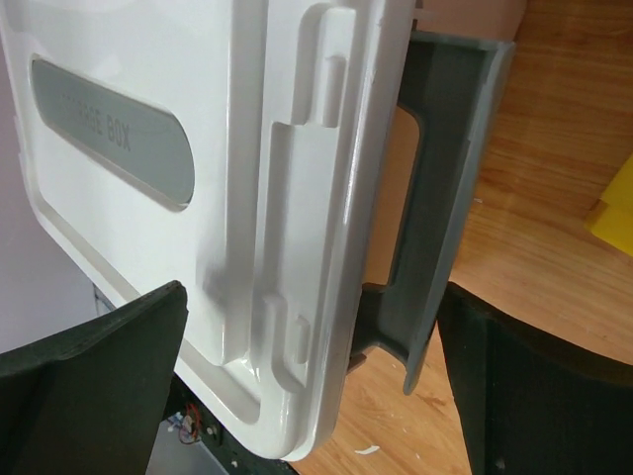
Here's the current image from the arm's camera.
| point 618,56 / point 113,74 distance (centimetres) | 21.0 |
| d_depth(point 113,74, point 444,316) (centimetres) | 3.5 |
| depth of point 618,56 (centimetres) | 17.6 |
| point 289,279 → point 198,23 length (centimetres) | 7.8 |
| depth reading for point 598,160 (centimetres) | 19.1 |
| depth at point 289,279 (centimetres) | 12.5 |
| point 198,23 depth from viewpoint (centimetres) | 12.1 |
